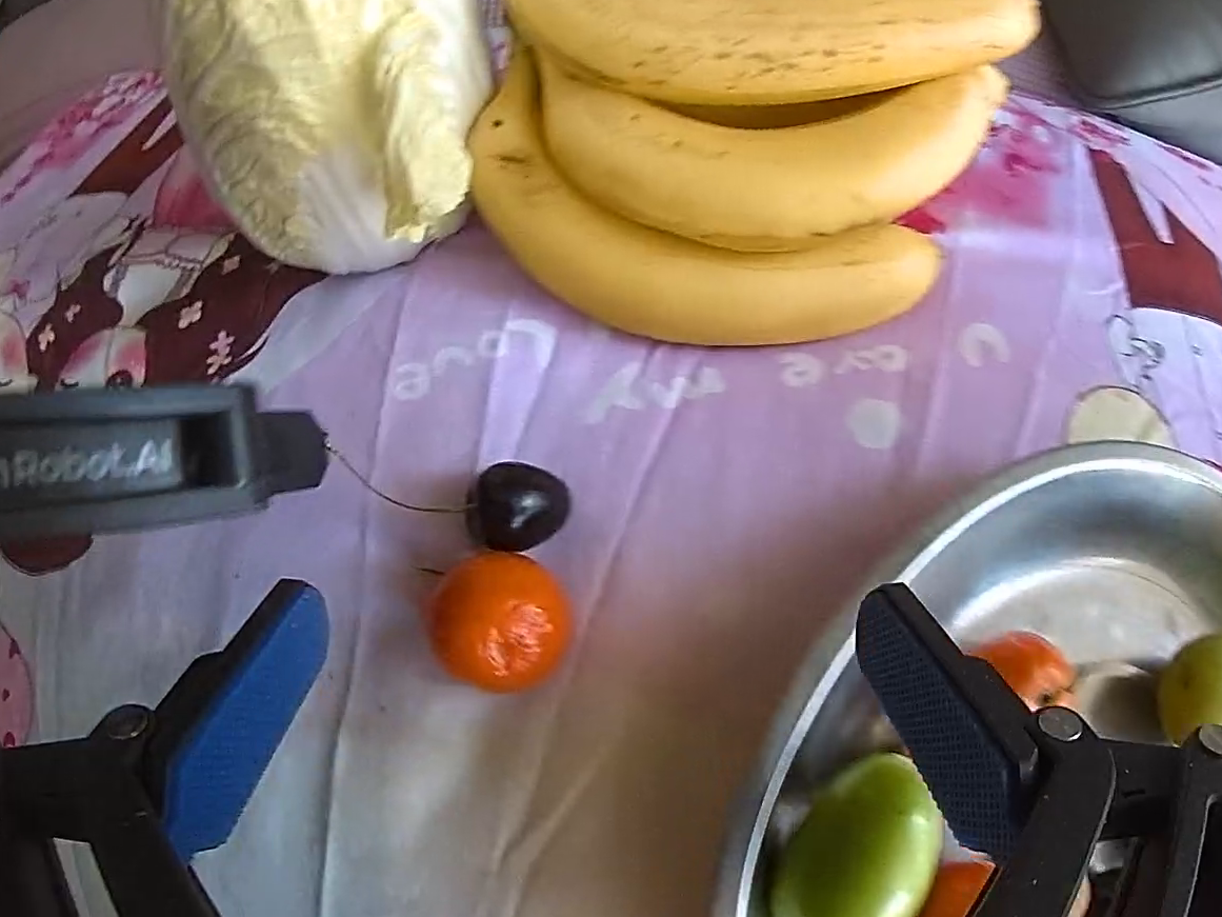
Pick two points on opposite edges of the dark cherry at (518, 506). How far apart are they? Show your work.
Physical size ≈ 2.9 cm
Opposite edges: (465, 506), (571, 506)
Size in pixels = 571 − 465 = 106 px
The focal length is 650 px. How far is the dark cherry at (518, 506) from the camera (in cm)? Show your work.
Distance = focal length × physical size / size in pixels = 650 × 2.9 / 106 = 17.8 cm
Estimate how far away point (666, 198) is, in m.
0.18
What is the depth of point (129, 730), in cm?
6.1
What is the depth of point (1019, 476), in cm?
14.5
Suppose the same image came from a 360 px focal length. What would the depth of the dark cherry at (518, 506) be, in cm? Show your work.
Distance = focal length × physical size / size in pixels = 360 × 2.9 / 106 = 9.8 cm
